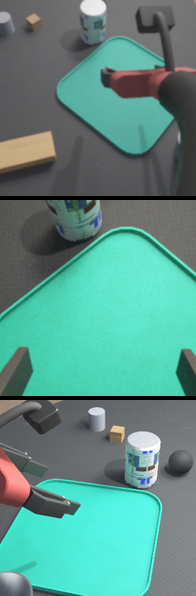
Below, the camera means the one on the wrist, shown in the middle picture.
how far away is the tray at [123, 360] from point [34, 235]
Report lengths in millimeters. around 250 mm
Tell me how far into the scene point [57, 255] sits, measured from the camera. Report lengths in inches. around 13.0 in
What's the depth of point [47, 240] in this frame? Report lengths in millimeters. around 344 mm
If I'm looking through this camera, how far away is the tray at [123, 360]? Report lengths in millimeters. around 250 mm
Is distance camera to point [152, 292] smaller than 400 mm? yes
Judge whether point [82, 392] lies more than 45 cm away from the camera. no
